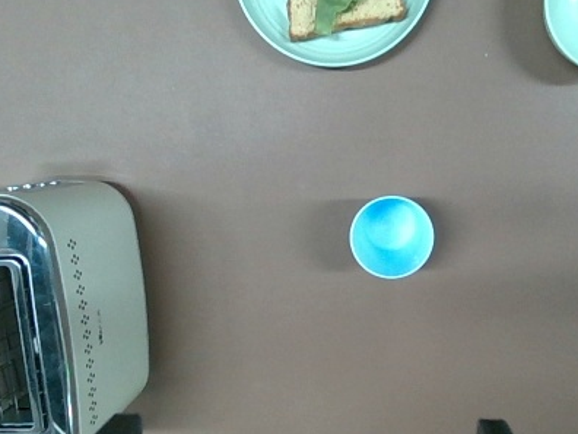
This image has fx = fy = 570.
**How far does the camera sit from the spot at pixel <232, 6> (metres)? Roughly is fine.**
0.59 m

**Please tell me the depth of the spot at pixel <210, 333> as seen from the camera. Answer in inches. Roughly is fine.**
25 in

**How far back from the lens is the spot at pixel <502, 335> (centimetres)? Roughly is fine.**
59 cm

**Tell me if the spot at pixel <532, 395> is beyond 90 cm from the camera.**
no

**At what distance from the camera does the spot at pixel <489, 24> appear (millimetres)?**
554 mm

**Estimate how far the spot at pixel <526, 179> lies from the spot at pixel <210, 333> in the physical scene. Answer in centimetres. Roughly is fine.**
38 cm

